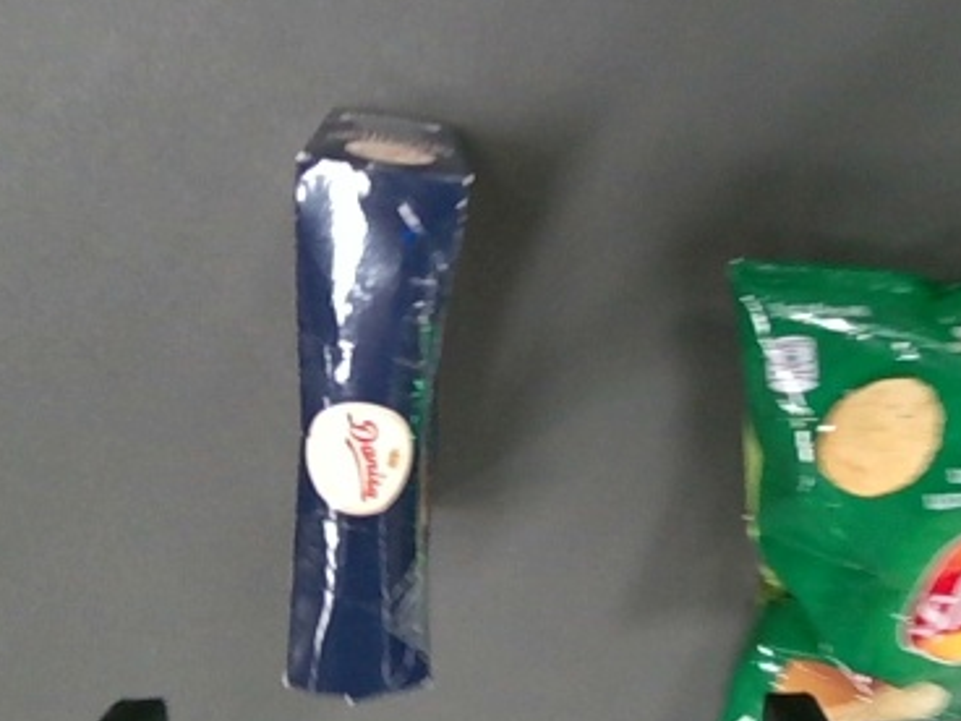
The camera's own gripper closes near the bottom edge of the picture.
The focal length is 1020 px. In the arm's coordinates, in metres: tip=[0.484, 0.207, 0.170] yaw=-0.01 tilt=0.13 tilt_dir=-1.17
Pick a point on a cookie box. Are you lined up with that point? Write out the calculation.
Cookie box: pixel (369, 411)
Going straight down, the gripper lands at: (464, 362)
Offset right in the image ≈ -0.023 m
Offset up in the image ≈ 0.015 m, after correcting for the viewing angle (in raw pixels, the point is below the landing spot)
Image right, in the arm's axes = (cos(yaw), sin(yaw)) = (cos(-0.01), sin(-0.01)) = (1.000, -0.010)
Image up, in the arm's axes = (-sin(yaw), cos(yaw)) = (0.010, 1.000)
Move = offset right · image right + offset up · image up = -0.023 · (1.000, -0.010) + 0.015 · (0.010, 1.000) = (-0.023, 0.015) m
Goal = tip + move = (0.484, 0.207) + (-0.023, 0.015) = (0.461, 0.222) m
Distance to move = √((-0.023)² + 0.015²) = 0.027 m
Lined up (within 0.02 m)? 0.027 ≥ 0.02, so no
